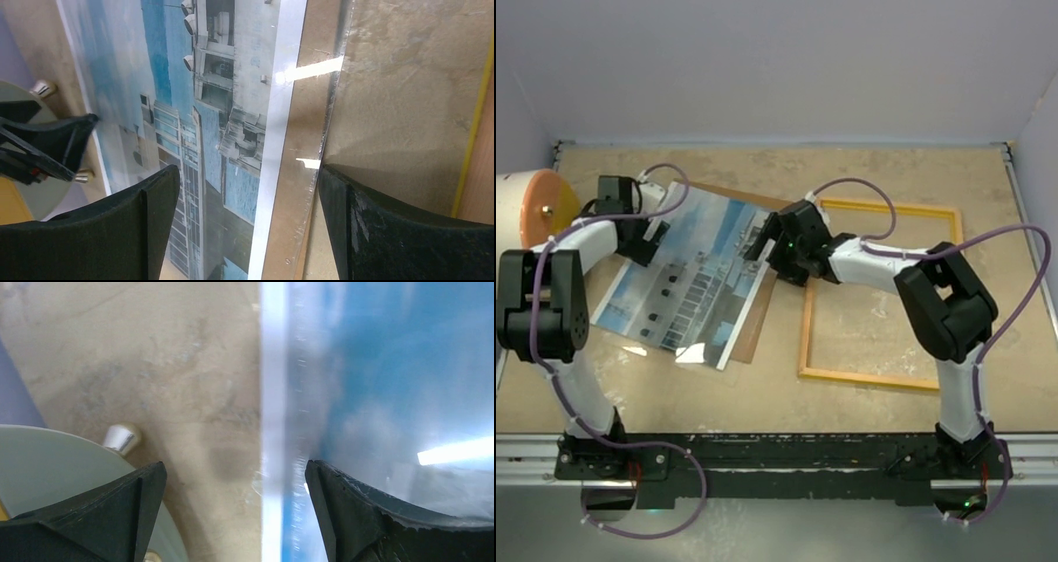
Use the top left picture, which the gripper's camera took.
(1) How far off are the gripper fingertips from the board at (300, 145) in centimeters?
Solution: 3.4
